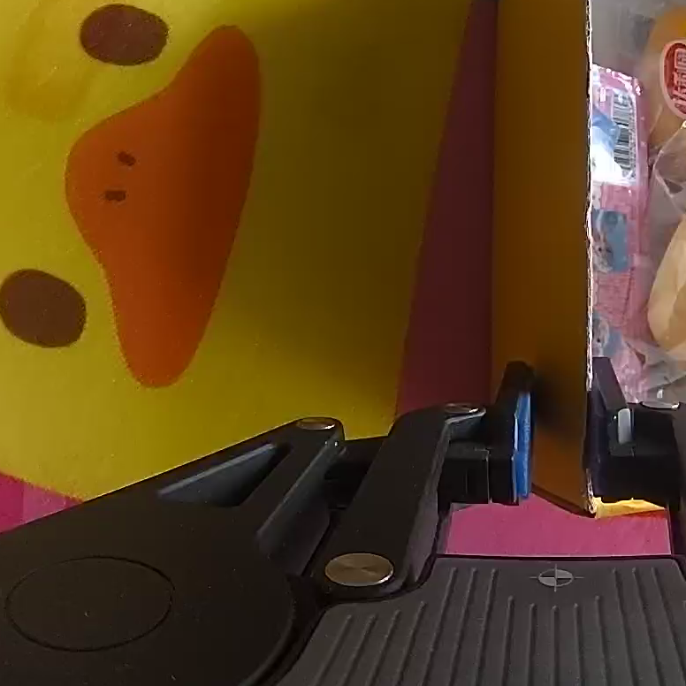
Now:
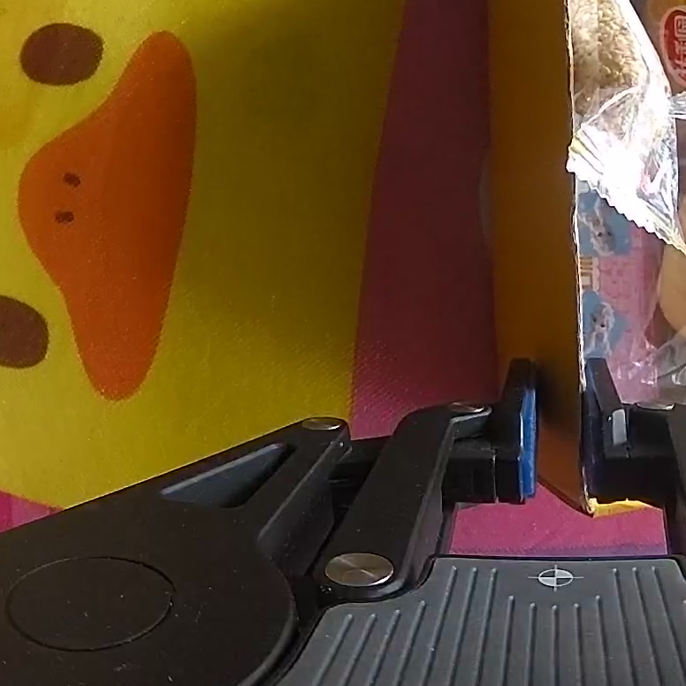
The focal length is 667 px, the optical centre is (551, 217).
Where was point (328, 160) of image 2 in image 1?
[388, 165]
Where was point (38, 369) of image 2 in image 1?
[70, 350]
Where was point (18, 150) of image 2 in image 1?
[69, 124]
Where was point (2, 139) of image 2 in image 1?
[53, 111]
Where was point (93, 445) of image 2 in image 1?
[123, 433]
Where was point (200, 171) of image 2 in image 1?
[260, 164]
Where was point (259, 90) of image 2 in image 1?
[324, 91]
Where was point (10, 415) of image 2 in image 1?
[33, 396]
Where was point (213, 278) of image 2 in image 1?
[267, 270]
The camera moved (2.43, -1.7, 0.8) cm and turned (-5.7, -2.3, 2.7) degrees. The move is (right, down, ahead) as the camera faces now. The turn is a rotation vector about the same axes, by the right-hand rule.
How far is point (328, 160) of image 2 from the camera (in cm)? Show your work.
Same point in image 1: (388, 165)
Lens distortion: too large to triangulate
Depth by eye ≈ 19.6 cm
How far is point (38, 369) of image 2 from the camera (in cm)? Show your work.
Same point in image 1: (70, 350)
Lens distortion: too large to triangulate
Depth by eye ≈ 15.2 cm
